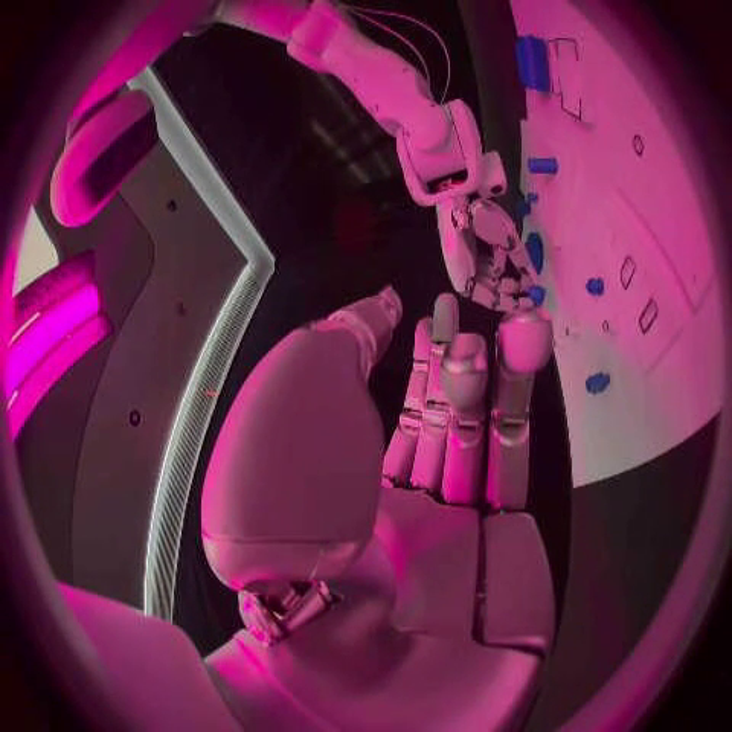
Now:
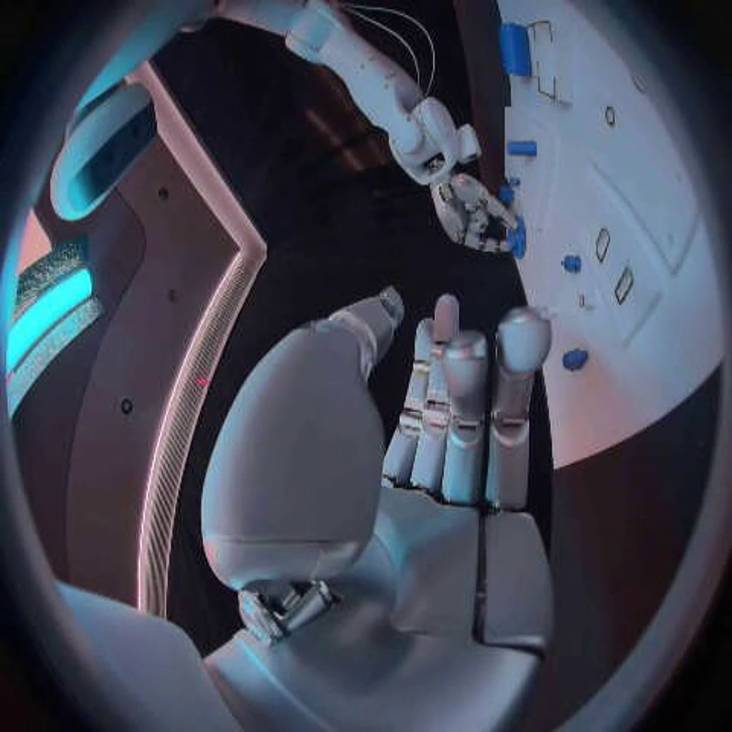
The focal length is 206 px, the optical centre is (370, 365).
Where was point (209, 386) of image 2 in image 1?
[218, 397]
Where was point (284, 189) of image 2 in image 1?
[291, 201]
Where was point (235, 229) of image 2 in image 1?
[243, 241]
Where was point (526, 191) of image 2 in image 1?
[545, 207]
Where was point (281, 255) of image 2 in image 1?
[289, 268]
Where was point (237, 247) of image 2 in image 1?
[245, 260]
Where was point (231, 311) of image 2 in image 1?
[239, 324]
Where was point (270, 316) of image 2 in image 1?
[279, 329]
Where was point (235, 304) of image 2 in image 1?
[243, 316]
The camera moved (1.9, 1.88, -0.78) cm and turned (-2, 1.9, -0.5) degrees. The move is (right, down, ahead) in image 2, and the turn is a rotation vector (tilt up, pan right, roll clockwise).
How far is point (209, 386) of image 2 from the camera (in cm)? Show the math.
In image 1: (218, 397)
Lens distortion: too large to triangulate
Estimated depth ≈ 125.3 cm
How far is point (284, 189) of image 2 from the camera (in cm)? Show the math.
In image 1: (291, 201)
Lens distortion: too large to triangulate
Estimated depth ≈ 115.5 cm
